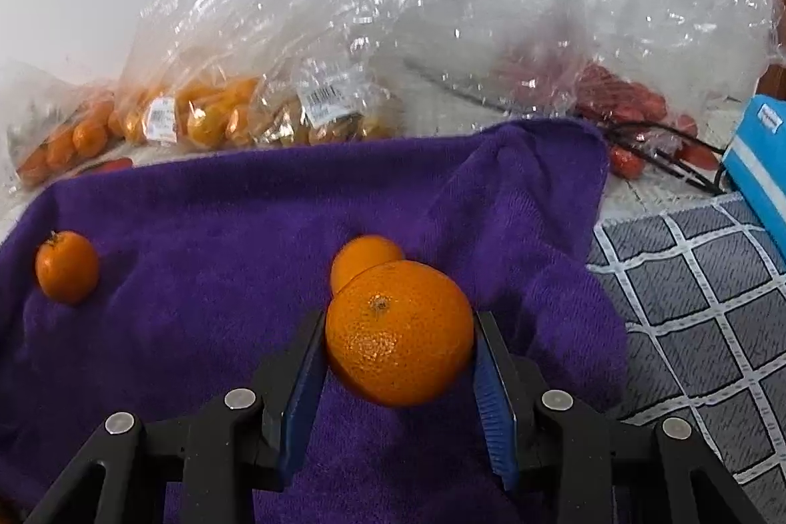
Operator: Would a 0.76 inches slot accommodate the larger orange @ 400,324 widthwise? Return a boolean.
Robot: False
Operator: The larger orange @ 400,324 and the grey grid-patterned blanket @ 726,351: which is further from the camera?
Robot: grey grid-patterned blanket
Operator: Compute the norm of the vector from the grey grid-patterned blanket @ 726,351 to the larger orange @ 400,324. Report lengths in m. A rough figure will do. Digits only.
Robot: 0.15
